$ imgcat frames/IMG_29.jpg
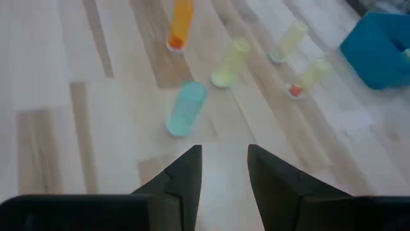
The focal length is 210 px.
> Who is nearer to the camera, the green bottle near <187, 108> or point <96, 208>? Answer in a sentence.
Point <96, 208> is closer to the camera.
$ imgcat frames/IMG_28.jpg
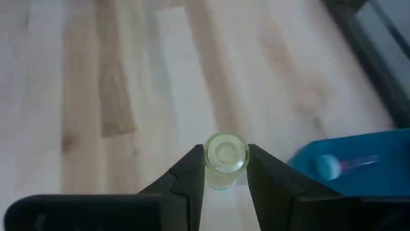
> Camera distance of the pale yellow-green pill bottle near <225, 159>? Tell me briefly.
Maybe 95 mm.
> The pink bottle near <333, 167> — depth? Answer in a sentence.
It's 210 mm away.
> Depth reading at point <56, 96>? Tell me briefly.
Looks like 245 mm.
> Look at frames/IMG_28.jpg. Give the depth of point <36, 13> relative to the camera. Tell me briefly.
About 288 mm from the camera.
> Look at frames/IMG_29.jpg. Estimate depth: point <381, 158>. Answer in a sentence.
I'd estimate 289 mm.
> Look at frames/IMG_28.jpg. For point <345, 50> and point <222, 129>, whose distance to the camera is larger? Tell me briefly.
Point <345, 50>, I'd say.
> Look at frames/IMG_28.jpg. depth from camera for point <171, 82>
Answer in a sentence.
Point <171, 82> sits about 263 mm away.
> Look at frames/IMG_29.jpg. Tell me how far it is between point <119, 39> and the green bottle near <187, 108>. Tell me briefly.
Somewhere around 152 mm.
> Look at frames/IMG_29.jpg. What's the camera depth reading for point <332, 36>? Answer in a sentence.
Its depth is about 417 mm.
